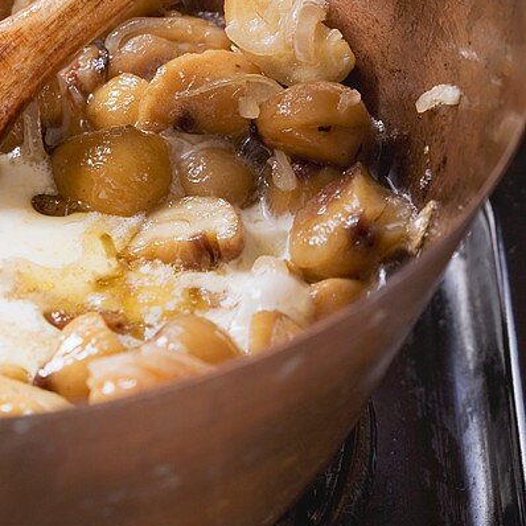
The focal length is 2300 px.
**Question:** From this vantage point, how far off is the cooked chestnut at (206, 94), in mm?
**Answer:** Approximately 506 mm.

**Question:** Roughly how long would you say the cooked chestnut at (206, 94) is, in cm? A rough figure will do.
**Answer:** That's around 3 cm.

